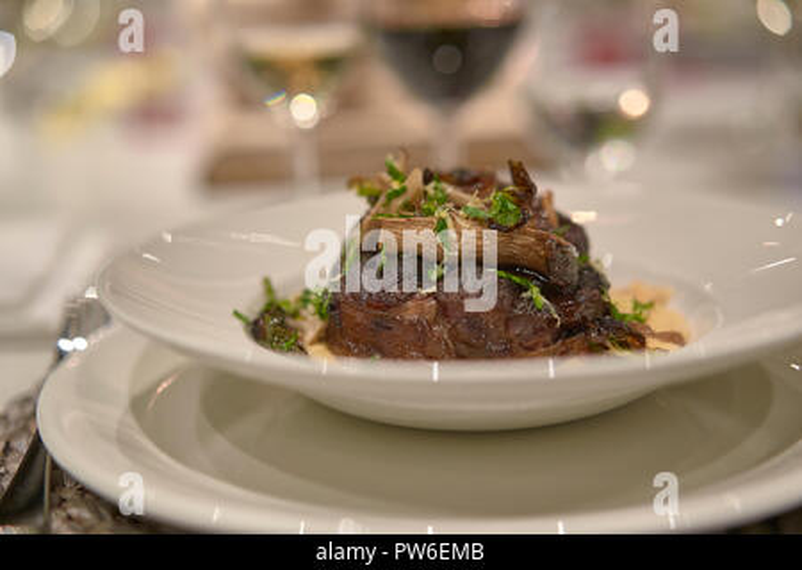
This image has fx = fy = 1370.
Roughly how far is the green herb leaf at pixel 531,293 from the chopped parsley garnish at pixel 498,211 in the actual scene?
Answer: 2.9 cm
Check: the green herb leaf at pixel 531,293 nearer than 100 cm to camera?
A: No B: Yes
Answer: B
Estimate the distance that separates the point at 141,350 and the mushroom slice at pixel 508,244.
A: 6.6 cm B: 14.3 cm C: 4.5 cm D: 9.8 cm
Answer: B
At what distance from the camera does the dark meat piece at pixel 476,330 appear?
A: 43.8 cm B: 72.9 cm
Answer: A
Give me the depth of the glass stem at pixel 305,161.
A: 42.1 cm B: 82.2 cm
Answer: B
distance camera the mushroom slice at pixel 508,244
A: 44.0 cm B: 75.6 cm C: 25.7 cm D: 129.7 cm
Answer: A
